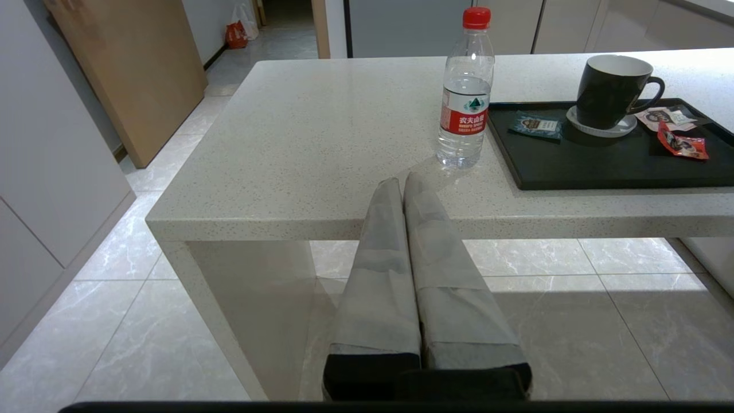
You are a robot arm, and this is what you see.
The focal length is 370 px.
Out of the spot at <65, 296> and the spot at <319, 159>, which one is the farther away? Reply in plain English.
My answer is the spot at <65, 296>.
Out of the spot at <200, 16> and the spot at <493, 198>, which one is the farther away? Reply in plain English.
My answer is the spot at <200, 16>.
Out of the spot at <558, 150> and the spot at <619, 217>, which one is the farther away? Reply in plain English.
My answer is the spot at <558, 150>.
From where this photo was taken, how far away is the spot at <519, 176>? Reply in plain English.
About 51.0cm.
